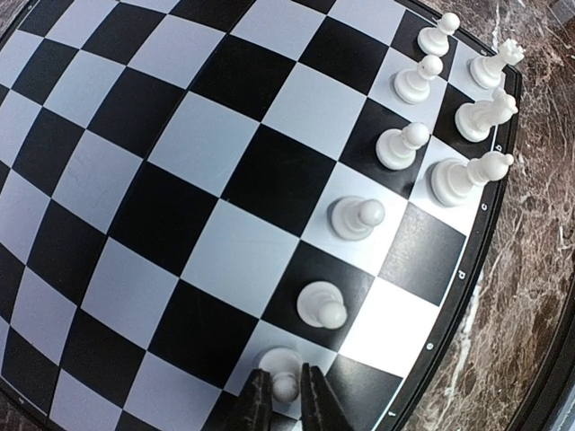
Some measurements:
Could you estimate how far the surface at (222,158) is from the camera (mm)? 108 mm
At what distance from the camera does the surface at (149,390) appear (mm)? 98 mm
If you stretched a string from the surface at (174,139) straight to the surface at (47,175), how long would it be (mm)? 59 mm
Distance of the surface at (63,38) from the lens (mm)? 108 mm
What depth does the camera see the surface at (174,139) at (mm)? 107 mm
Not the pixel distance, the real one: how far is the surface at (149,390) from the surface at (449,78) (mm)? 185 mm
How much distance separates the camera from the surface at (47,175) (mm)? 102 mm
